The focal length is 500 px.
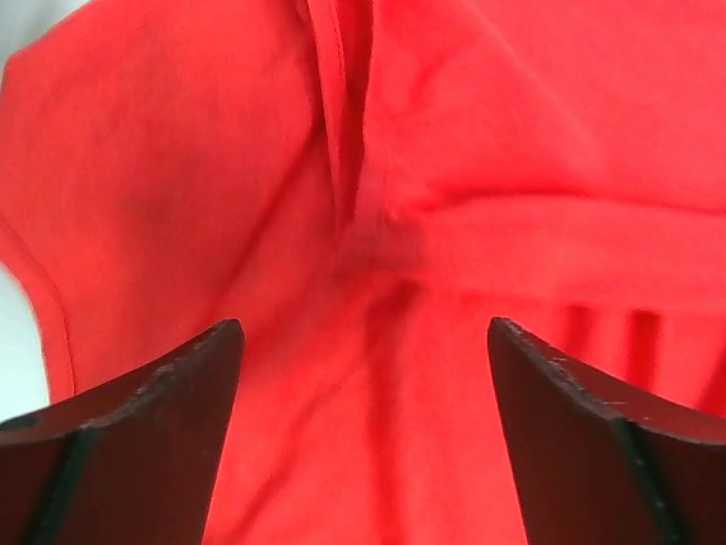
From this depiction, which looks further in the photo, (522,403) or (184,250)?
(184,250)

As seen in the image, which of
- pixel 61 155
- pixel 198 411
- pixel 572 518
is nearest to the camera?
pixel 572 518

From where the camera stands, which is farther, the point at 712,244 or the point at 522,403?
the point at 712,244

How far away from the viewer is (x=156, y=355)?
0.589ft

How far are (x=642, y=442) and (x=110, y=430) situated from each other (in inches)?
3.04

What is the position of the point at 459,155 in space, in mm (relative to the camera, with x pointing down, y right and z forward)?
(-45, 37, 189)

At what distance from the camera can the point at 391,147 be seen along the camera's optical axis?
0.18 meters

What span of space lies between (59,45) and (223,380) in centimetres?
12.8

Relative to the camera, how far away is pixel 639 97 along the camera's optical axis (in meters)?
0.20

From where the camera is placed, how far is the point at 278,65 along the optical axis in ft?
0.59

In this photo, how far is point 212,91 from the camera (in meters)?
0.18

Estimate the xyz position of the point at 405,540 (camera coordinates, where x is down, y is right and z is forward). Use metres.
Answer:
(0.103, 0.016, 0.189)

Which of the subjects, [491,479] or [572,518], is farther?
[491,479]

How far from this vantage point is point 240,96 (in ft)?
0.59

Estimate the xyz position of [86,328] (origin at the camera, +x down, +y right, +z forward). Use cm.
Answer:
(2.0, -9.9, 17.8)

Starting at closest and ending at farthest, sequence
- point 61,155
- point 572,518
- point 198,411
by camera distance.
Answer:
point 572,518 → point 198,411 → point 61,155

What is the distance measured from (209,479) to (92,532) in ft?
0.17

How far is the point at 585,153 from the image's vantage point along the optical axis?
0.20 m

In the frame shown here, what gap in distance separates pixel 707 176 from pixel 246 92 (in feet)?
0.60

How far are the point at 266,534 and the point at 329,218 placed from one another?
0.393 feet

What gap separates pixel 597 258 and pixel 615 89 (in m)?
0.07

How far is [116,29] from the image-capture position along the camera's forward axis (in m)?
0.17

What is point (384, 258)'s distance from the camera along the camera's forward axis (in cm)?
18.4
